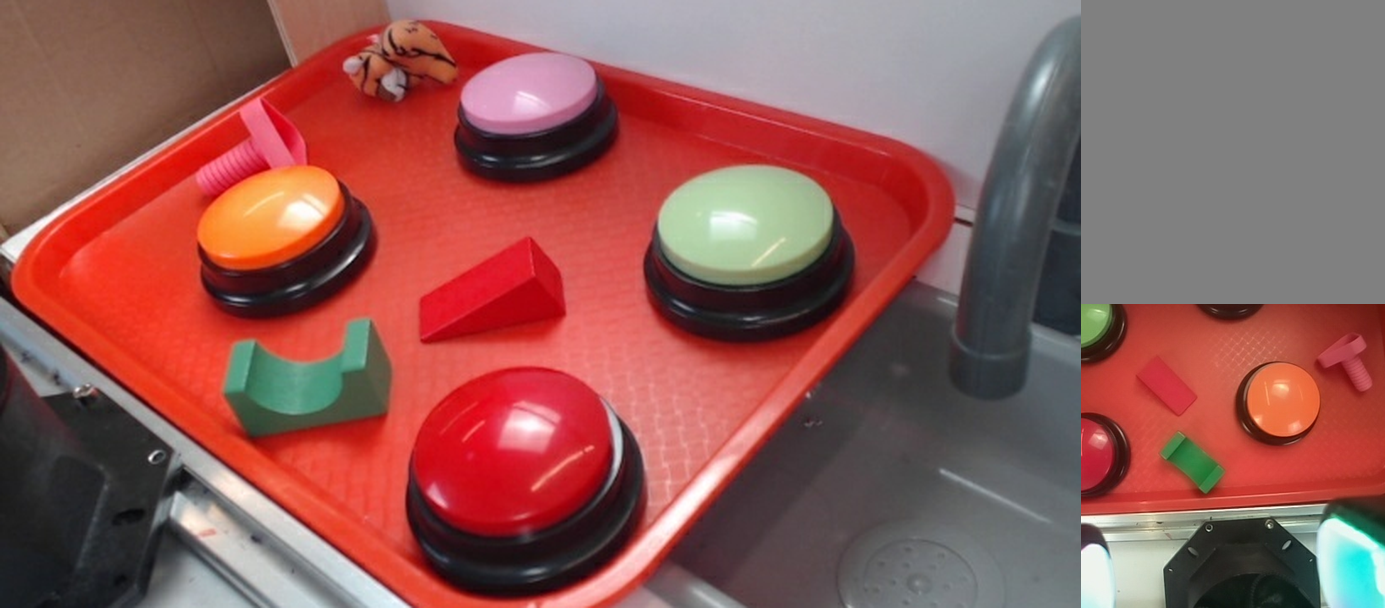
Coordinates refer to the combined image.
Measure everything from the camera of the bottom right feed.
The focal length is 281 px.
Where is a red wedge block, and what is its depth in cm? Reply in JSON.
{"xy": [1165, 385], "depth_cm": 29.7}
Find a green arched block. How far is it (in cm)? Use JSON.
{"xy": [1191, 461], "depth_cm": 28.9}
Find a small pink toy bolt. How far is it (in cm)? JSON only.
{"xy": [1348, 360], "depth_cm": 28.3}
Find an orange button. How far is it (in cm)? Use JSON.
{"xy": [1282, 400], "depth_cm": 26.9}
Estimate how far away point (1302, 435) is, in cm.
29.1
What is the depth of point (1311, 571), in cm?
27.6
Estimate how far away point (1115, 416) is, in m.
0.297
